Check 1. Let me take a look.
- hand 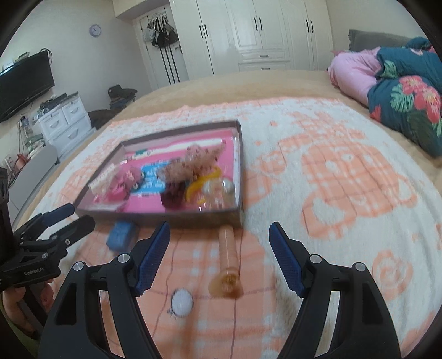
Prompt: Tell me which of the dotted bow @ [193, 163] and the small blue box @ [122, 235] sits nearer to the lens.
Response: The small blue box.

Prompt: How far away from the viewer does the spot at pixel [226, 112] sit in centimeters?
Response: 45 cm.

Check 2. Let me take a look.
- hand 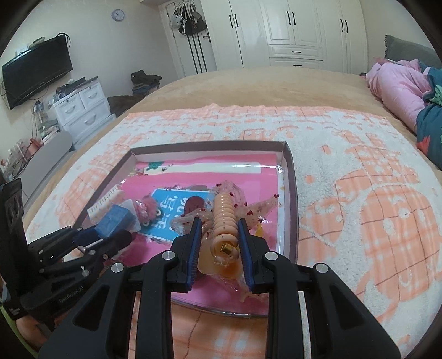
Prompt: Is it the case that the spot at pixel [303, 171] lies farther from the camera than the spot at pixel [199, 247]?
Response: Yes.

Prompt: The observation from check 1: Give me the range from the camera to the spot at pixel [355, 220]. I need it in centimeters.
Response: 15 cm.

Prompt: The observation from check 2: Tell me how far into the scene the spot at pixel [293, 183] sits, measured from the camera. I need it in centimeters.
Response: 18 cm.

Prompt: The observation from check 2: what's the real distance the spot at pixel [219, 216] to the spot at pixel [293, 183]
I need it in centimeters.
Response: 11 cm.

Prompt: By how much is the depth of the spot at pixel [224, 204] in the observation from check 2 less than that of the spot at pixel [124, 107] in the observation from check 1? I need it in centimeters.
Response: 176 cm.

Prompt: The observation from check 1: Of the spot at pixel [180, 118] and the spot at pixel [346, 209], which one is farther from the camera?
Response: The spot at pixel [180, 118].

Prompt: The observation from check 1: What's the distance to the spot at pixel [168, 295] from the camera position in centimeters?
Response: 14 cm.

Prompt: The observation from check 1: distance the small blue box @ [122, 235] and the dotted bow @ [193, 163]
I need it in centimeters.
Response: 14 cm.

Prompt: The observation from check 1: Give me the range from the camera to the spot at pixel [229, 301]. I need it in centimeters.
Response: 13 cm.

